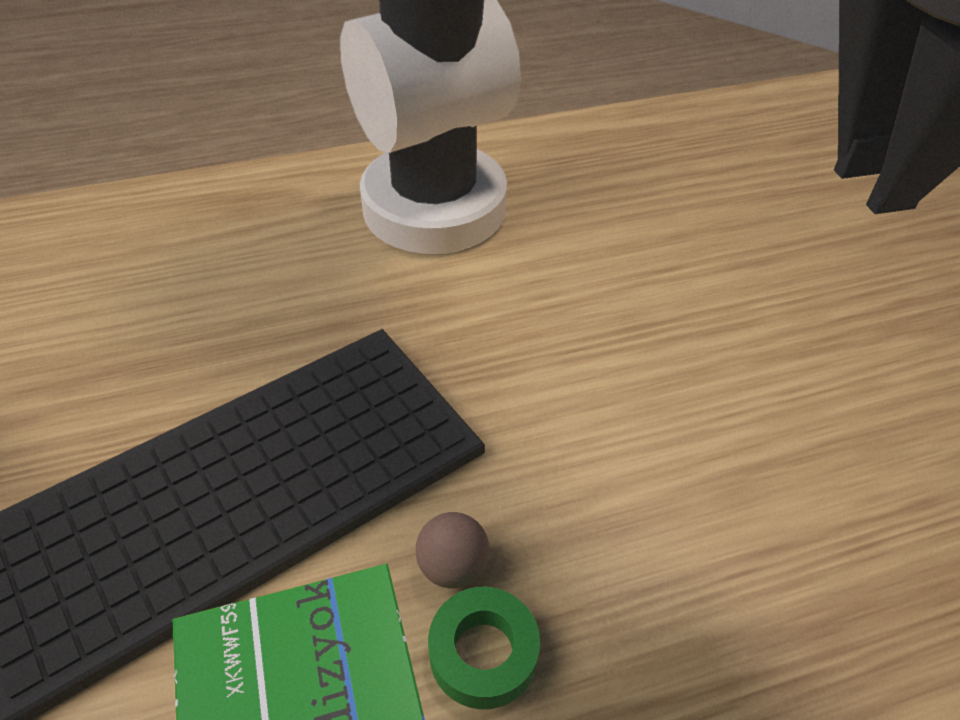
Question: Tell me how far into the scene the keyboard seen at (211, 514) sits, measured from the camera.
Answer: 46.3 centimetres.

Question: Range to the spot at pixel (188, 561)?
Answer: 44.2 centimetres.

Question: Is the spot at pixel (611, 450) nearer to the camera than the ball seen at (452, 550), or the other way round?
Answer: The ball seen at (452, 550).

